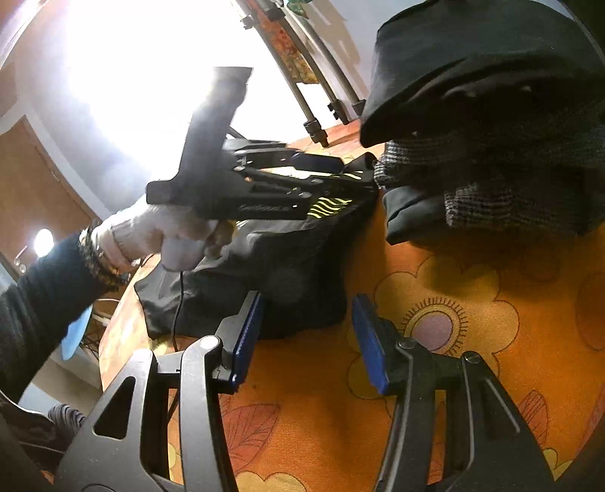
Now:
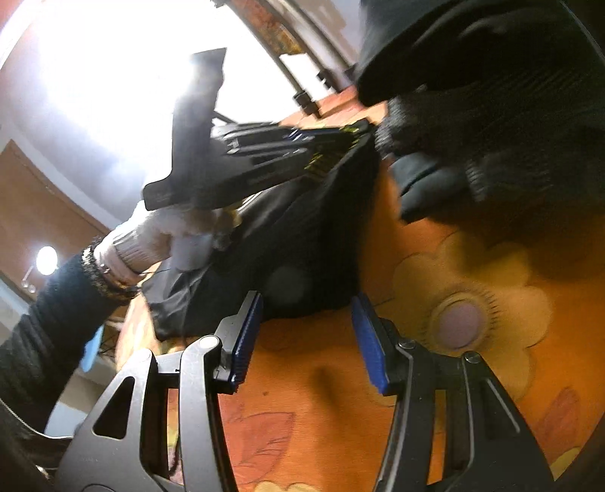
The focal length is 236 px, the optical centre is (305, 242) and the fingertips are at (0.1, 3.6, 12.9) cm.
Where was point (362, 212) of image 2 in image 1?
[353, 234]
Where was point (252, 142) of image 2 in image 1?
[259, 162]
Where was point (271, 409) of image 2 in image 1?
[257, 402]
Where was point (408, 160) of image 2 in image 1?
[397, 192]
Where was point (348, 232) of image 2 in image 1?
[340, 251]
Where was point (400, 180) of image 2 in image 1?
[389, 208]
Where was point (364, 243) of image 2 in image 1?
[353, 261]
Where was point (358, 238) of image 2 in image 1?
[348, 256]
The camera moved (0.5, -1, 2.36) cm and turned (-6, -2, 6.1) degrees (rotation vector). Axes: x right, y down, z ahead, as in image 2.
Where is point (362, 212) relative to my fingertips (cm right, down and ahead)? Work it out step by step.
Same point in image 1: (353, 234)
Lens distortion: small
Corrected for the turn = (353, 234) rotated by (6, 2, -6.1) degrees = (360, 203)
Shift in y = 203 - 212 = -9 px, too small to triangulate
Estimated depth ≈ 17.0 cm
Right of the camera = (x - centre x) · depth / focal length = (362 - 305) · 17.0 / 236 = 4.1 cm
Down from the camera = (y - centre y) · depth / focal length = (212 - 242) · 17.0 / 236 = -2.2 cm
From the fingertips = (right, down, depth) - fingertips = (4.1, -2.2, 17.0) - (0.1, 3.6, 12.9) = (4.0, -5.8, 4.1) cm
If I closed now, would that point be between the fingertips? no
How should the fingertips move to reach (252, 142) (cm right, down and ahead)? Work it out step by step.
Same point in image 1: (259, 162)
Lens distortion: small
Corrected for the turn = (259, 162) rotated by (6, 2, -6.1) degrees = (256, 139)
Shift in x = 256 - 252 = 4 px, too small to triangulate
Estimated depth ≈ 19.5 cm
Right of the camera ≈ -4.8 cm
Down from the camera ≈ -9.0 cm
From the fingertips = (right, down, depth) - fingertips = (-4.8, -9.0, 19.5) - (0.1, 3.6, 12.9) = (-4.9, -12.6, 6.6) cm
If I closed now, would that point be between the fingertips? no
